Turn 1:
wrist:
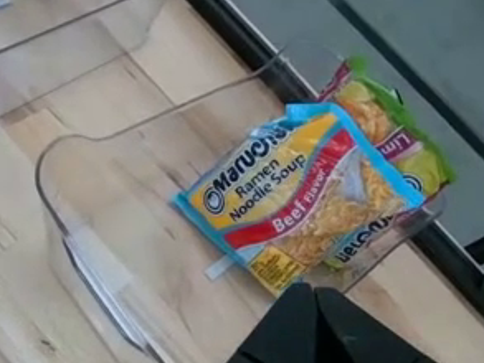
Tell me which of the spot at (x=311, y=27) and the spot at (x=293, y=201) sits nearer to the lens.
The spot at (x=293, y=201)
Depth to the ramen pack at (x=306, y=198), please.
36.7 cm
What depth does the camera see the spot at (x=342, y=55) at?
202.5 cm
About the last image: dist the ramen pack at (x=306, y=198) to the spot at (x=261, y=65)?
20.0 cm
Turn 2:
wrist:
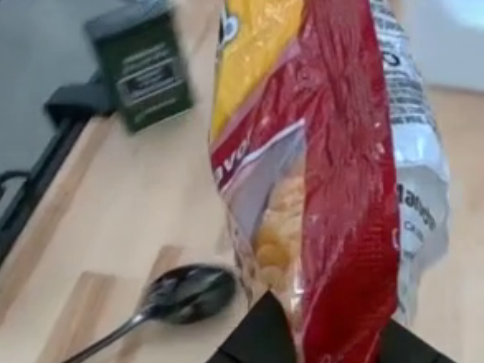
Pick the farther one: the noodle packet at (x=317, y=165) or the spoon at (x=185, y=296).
The spoon
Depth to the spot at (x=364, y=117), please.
7.5 cm
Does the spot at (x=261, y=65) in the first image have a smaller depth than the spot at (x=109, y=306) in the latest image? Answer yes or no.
No
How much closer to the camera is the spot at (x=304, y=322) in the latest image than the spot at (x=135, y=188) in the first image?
34.8 cm
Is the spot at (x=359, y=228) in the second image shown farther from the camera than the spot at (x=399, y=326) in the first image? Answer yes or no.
No
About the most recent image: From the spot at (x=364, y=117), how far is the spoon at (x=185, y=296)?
23.2 cm
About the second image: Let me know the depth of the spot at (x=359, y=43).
8.0 cm
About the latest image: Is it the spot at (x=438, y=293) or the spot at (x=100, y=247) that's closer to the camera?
The spot at (x=438, y=293)
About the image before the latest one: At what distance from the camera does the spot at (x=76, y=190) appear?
40.3 cm
